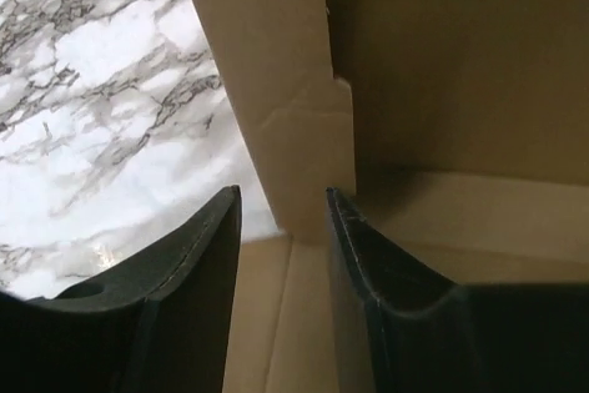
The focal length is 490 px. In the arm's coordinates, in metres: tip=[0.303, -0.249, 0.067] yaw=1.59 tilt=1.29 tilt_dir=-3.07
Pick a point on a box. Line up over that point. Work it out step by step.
Box: pixel (451, 19)
Spot straight below the gripper: (300, 223)
Error right in the image ≈ 0.053 m
Error up in the image ≈ 0.039 m
Image right, in the arm's axes = (cos(yaw), sin(yaw)) = (cos(1.59), sin(1.59)) = (-0.019, 1.000)
Image up, in the arm's axes = (-sin(yaw), cos(yaw)) = (-1.000, -0.019)
Move = error right × image right + error up × image up = 0.053 × (-0.019, 1.000) + 0.039 × (-1.000, -0.019) = (-0.040, 0.052) m
New position = tip + move = (0.303, -0.249) + (-0.040, 0.052) = (0.263, -0.197) m
Length of the move = √((-0.040)² + 0.052²) = 0.066 m
Lined up before the move (within 0.02 m)? 0.066 ≥ 0.02, so no
